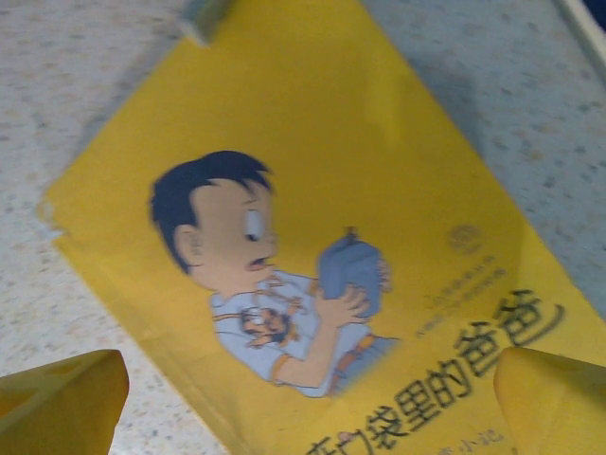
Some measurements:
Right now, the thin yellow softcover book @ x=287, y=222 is 5.0 centimetres from the gripper tips.
